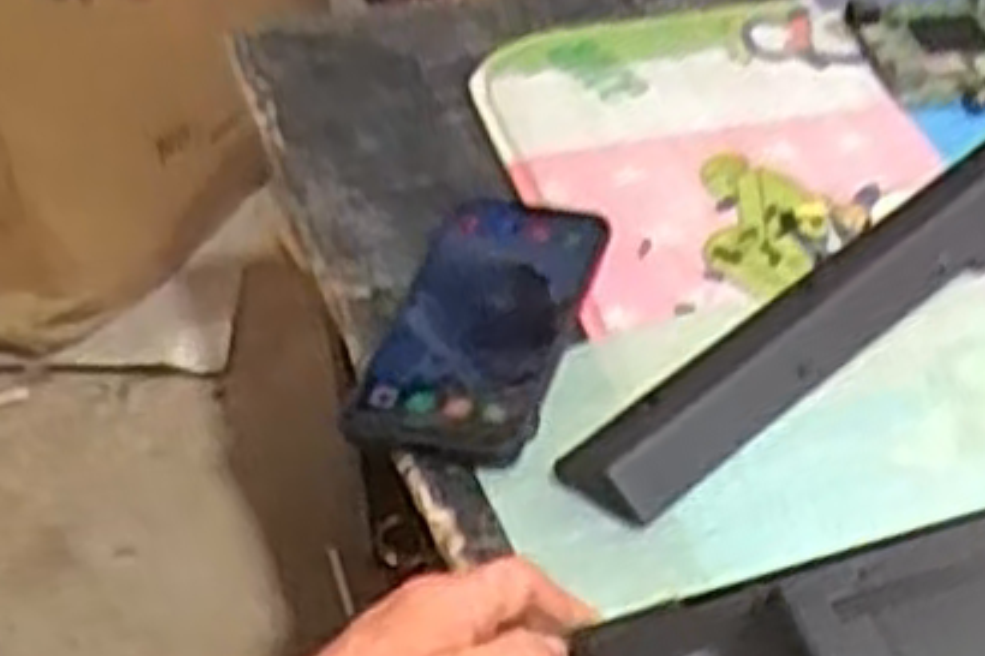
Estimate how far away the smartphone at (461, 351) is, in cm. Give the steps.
Edges: (520, 201), (417, 454)
Real span across the view ≈ 12.1 cm
Apparent span = sqrt((520 - 417)^2 + (454 - 201)^2) = 273 px
Focal length ≈ 1620 px
Depth = focal length * real span / apparent span = 1620 * 12.1 / 273 = 71.8 cm
